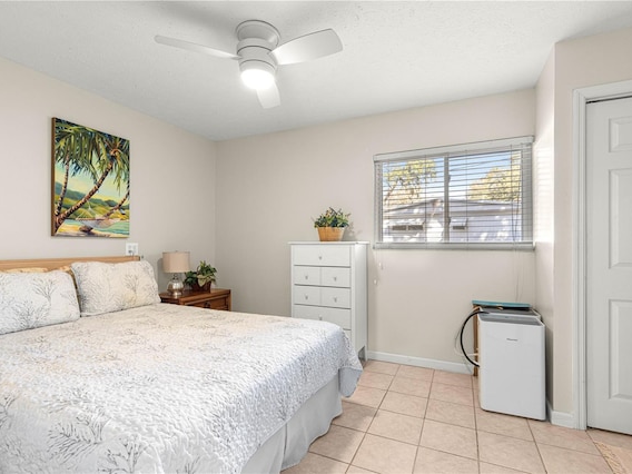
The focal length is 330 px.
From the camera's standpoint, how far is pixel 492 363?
2382mm

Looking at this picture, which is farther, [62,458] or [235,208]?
[235,208]

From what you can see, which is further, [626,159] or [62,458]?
[626,159]

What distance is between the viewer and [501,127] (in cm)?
295

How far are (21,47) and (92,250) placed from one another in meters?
1.55

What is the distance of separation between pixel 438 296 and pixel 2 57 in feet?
12.8

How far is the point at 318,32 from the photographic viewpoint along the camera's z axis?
168 cm

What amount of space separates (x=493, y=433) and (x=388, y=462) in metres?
0.78

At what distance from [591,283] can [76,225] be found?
151 inches

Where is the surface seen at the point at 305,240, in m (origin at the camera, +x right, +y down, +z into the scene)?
(-0.12, 0.04, 3.82)

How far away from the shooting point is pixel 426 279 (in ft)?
10.5

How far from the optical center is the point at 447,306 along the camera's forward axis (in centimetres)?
312

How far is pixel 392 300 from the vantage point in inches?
132

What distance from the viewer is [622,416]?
2065 millimetres

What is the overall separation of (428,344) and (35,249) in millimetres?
3407

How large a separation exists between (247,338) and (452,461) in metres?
1.31

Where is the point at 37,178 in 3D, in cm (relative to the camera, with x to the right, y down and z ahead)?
(-212, -44, 255)

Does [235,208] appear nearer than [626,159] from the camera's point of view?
No

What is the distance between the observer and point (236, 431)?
1.21 m

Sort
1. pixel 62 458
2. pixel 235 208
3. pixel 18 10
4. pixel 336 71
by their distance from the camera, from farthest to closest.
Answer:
pixel 235 208
pixel 336 71
pixel 18 10
pixel 62 458

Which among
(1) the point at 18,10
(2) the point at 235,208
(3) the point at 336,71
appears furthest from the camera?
(2) the point at 235,208

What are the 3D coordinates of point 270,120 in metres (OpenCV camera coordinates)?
(-0.49, -1.26, 3.63)

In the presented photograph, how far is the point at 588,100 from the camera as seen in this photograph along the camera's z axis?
2138 millimetres
